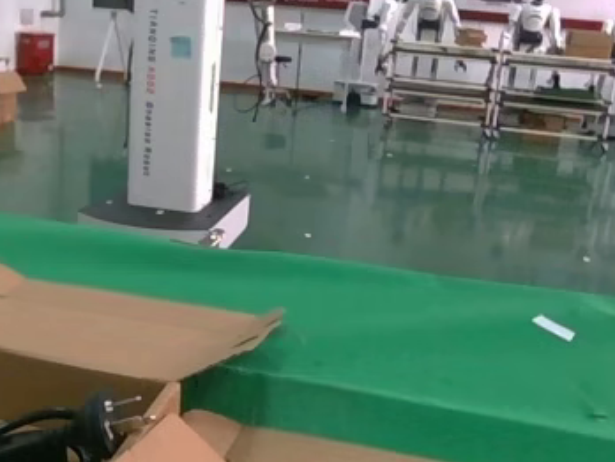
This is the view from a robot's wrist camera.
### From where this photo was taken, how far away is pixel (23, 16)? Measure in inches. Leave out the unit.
256.1

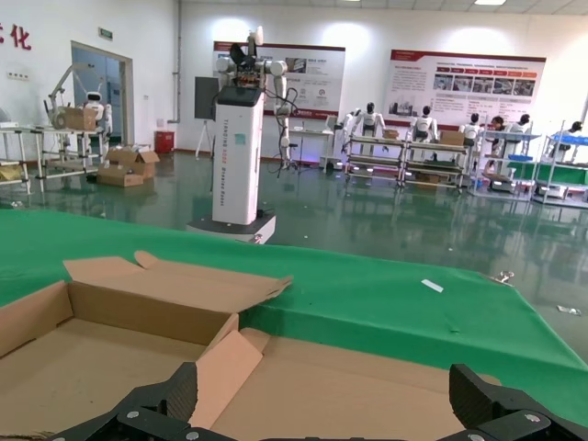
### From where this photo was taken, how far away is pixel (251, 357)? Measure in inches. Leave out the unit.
16.1

